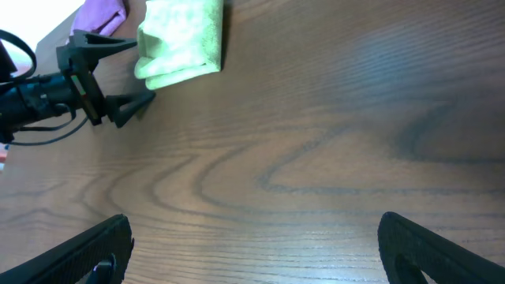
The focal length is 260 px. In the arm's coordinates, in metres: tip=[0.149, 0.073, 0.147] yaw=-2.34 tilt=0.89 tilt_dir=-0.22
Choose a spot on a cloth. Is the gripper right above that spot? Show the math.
Cloth: at (179, 31)
Spot straight below the gripper: (348, 226)
Error right in the picture ≈ -0.197 m
Error up in the picture ≈ 0.262 m
Picture right, in the arm's axes = (cos(yaw), sin(yaw)) = (cos(-2.34), sin(-2.34)) = (-0.696, -0.718)
Picture up, in the arm's axes = (-sin(yaw), cos(yaw)) = (0.718, -0.696)
Move = error right · picture right + error up · picture up = -0.197 · (-0.696, -0.718) + 0.262 · (0.718, -0.696) = (0.325, -0.041) m
New position = tip + move = (0.149, 0.073) + (0.325, -0.041) = (0.474, 0.032) m
Length of the move = √(0.325² + (-0.041)²) = 0.328 m
Lined up (within 0.02 m)? 0.328 ≥ 0.02, so no
